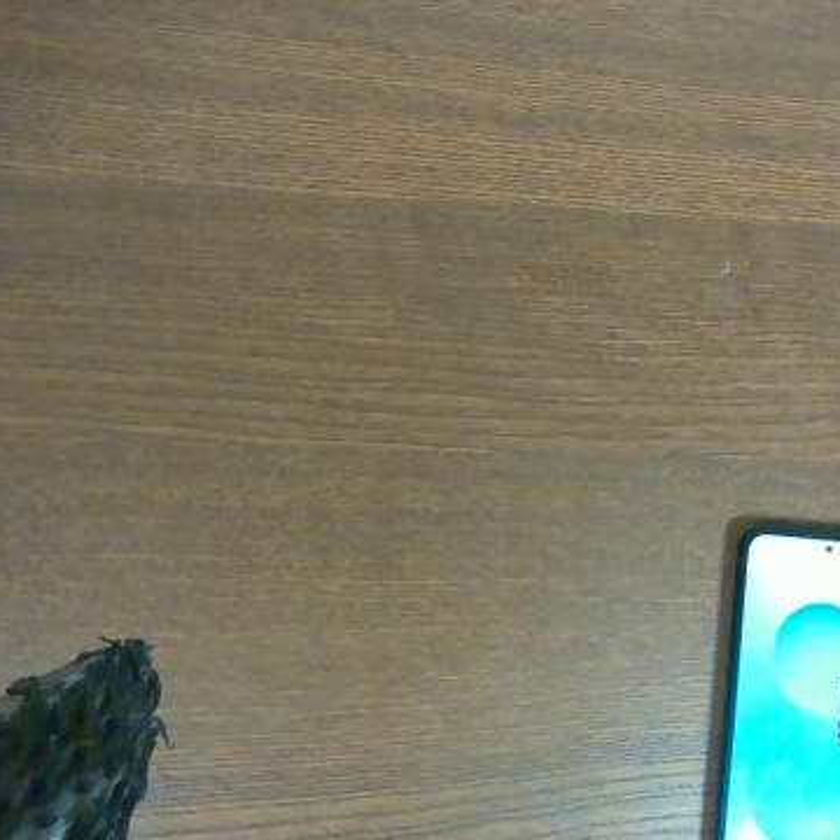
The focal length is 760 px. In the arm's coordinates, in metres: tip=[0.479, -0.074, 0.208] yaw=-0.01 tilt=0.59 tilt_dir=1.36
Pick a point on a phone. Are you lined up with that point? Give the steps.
Phone: pixel (822, 584)
Spot straight below the gripper: (440, 566)
Error right in the image ~ 0.163 m
Error up in the image ~ -0.007 m
Image right, in the arm's axes = (cos(yaw), sin(yaw)) = (cos(-0.01), sin(-0.01)) = (1.000, -0.010)
Image up, in the arm's axes = (-sin(yaw), cos(yaw)) = (0.010, 1.000)
Move = error right * image right + error up * image up = 0.163 * (1.000, -0.010) + (-0.007) * (0.010, 1.000) = (0.163, -0.009) m
New position = tip + move = (0.479, -0.074) + (0.163, -0.009) = (0.642, -0.083) m
Length of the move = sqrt(0.163**2 + (-0.009)**2) = 0.163 m
Lined up (within 0.02 m)? 0.163 >= 0.02, so no
